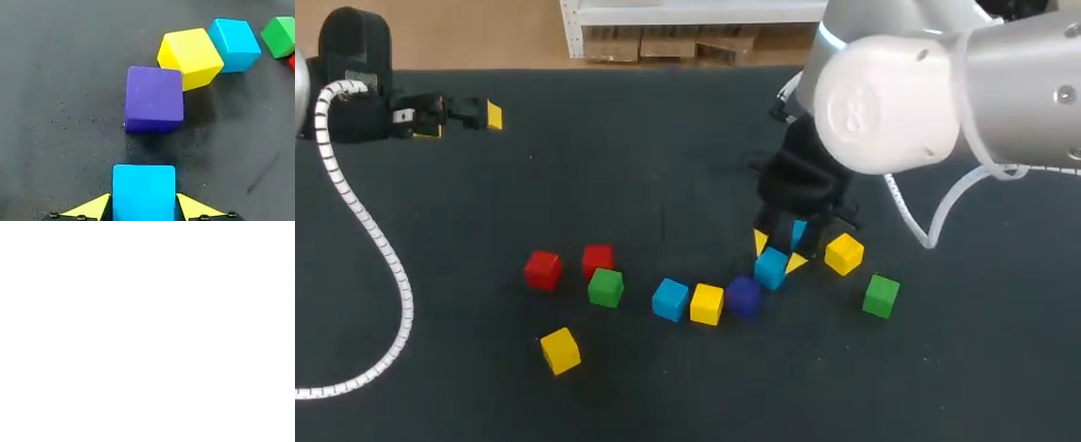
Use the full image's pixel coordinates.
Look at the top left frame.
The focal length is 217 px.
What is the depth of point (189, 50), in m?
0.125
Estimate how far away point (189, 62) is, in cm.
12.2
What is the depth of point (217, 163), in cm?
13.7
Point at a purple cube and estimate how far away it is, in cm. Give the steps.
Position in the image: (153, 97)
Edge pixels: (125, 99), (183, 99)
Span in pixels = 183 − 125 = 58 px
Actual span ≈ 3.0 cm
Depth = focal length × actual span ÷ span in pixels = 217 × 3.0 ÷ 58 = 11.2 cm
